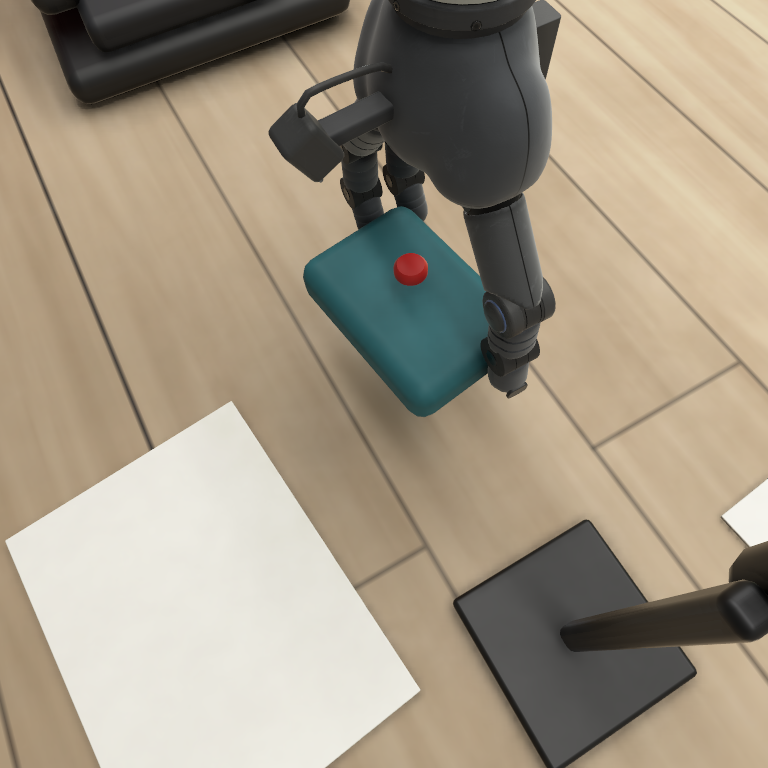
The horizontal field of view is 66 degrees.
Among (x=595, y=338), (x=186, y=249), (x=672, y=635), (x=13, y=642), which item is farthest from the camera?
(x=186, y=249)

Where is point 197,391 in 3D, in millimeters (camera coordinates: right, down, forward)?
(-144, 6, 459)

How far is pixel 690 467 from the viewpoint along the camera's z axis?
423mm

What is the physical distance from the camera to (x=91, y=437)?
0.445 m

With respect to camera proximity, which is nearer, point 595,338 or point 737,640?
point 737,640

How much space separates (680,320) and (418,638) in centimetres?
31.6

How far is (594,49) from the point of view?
24.03 inches

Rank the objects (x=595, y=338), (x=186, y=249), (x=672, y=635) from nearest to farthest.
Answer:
1. (x=672, y=635)
2. (x=595, y=338)
3. (x=186, y=249)

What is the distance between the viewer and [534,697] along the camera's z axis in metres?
0.358

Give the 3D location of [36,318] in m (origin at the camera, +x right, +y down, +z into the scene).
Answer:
(-0.287, -0.054, 0.491)

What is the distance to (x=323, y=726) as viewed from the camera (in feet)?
1.177

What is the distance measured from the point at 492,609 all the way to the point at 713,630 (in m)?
0.202

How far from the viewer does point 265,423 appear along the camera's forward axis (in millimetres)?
446

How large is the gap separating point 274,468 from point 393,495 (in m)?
0.088

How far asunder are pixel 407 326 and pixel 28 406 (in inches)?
12.16

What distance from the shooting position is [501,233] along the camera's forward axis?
0.892ft

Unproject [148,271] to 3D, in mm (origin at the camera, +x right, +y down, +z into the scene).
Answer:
(-201, -96, 508)

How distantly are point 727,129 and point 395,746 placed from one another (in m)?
0.590

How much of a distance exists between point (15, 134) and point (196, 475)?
0.413 m

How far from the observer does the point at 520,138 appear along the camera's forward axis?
229 mm

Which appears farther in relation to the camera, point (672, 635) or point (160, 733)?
point (160, 733)

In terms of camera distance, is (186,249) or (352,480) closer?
(352,480)

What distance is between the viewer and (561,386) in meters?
0.452
